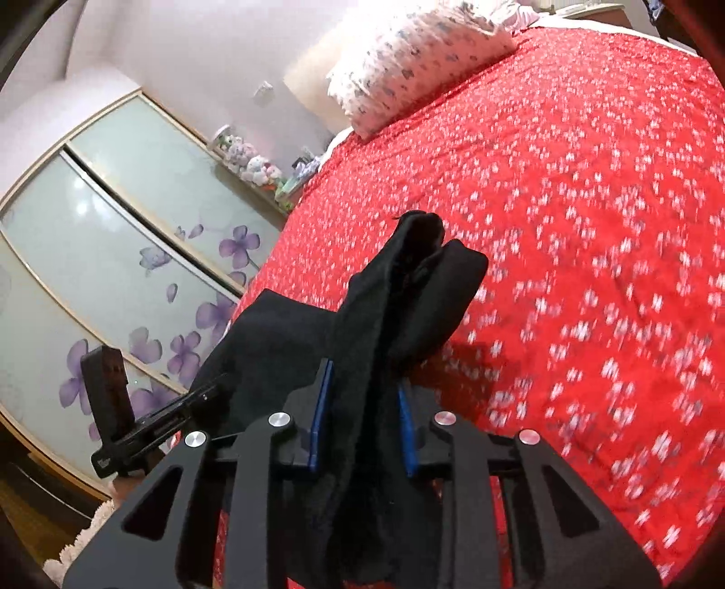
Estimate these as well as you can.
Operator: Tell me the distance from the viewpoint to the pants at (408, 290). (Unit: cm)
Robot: Around 14.6 cm.
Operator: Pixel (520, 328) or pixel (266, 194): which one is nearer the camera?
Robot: Pixel (520, 328).
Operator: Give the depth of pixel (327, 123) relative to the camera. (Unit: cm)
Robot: Around 144.8 cm.
